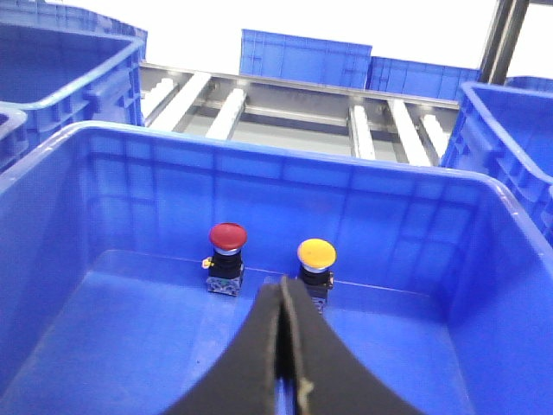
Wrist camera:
> Distance from the red button at (229, 237) to the yellow button at (315, 252)?
1: 85 millimeters 2: 299 millimeters 3: 130 millimeters 4: 197 millimeters
1
> How wide is the red button at (229, 237) where the fingers would close on it?
1: 36 millimeters 2: 58 millimeters
1
> Determine whether the yellow button at (315, 252) is narrower than 20 millimeters.
1: Yes 2: No
2
> How far into the scene is the yellow button at (315, 252), counting from the camera?
1: 1291 millimeters 2: 407 millimeters 3: 598 millimeters 4: 879 millimeters
2
